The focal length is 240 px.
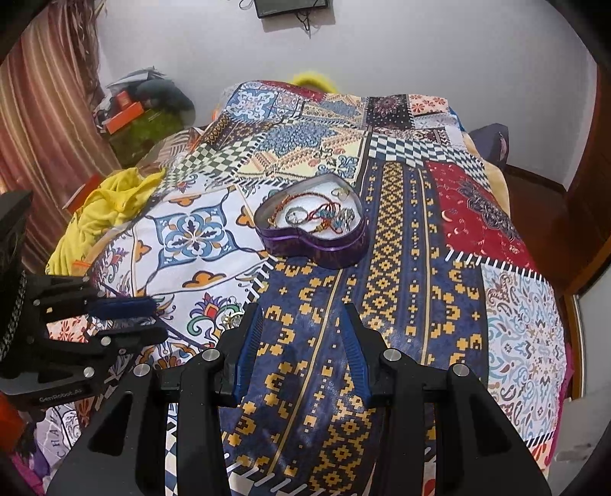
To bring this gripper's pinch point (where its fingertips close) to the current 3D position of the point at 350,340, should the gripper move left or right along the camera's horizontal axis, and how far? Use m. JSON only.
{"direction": "right", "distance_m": 0.022}

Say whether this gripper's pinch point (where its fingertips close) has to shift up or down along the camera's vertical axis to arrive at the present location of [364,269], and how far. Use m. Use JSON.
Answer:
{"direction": "up", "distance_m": 0.023}

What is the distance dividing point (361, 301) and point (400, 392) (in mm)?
109

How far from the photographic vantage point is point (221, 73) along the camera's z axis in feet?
3.851

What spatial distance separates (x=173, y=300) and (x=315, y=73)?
143.2 centimetres

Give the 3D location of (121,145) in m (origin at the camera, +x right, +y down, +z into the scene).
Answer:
(-1.295, -0.785, 1.242)

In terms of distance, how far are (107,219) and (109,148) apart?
4.642 feet

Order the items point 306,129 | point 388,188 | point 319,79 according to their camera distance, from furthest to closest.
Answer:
point 319,79 > point 306,129 > point 388,188

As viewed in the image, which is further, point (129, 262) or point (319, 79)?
point (319, 79)

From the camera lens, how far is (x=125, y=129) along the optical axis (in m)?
1.110

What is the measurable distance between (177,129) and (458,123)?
70.72 inches

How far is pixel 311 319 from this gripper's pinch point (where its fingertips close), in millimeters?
41

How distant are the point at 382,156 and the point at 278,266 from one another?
21.7 centimetres

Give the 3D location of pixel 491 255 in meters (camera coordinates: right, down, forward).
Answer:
(0.180, 0.003, 0.164)

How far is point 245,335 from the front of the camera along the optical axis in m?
0.091

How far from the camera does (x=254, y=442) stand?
0.357ft

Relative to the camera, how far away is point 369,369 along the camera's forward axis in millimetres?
72

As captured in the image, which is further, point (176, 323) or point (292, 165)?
point (292, 165)

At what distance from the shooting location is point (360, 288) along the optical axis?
17.4 cm

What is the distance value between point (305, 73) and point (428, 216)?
4.470 feet

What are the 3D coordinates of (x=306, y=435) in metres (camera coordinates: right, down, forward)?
(0.005, 0.110, 0.111)

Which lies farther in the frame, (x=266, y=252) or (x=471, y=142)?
(x=471, y=142)

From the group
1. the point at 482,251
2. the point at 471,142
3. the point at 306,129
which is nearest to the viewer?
the point at 482,251

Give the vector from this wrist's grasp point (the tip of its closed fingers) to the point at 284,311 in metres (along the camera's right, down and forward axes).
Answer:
(-0.011, 0.009, 0.048)

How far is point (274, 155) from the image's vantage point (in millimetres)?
331

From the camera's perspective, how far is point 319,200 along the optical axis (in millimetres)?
225

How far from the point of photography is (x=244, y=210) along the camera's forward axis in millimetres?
276
